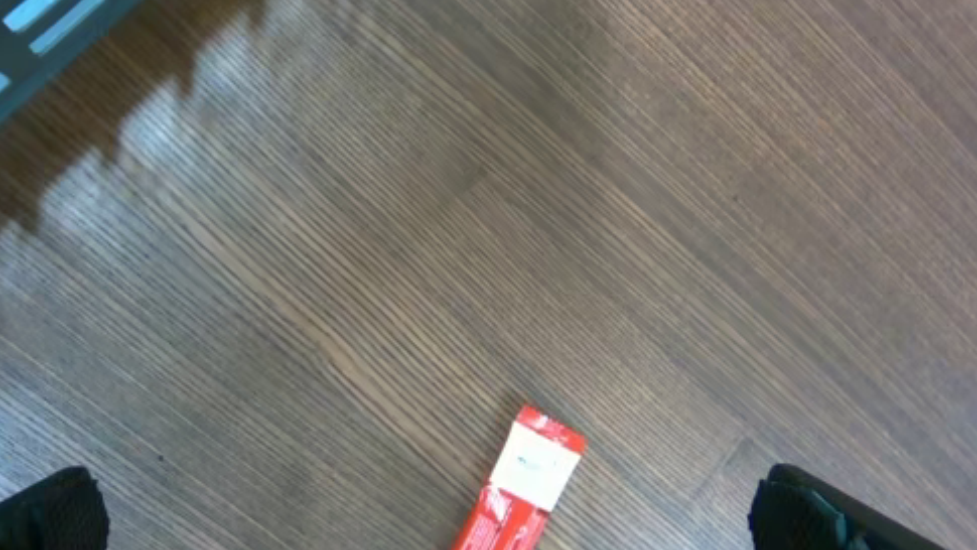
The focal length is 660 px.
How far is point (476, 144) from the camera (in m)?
0.262
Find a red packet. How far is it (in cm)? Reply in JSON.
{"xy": [540, 454], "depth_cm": 25.5}
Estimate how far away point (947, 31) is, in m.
0.316
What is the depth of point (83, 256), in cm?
22.9
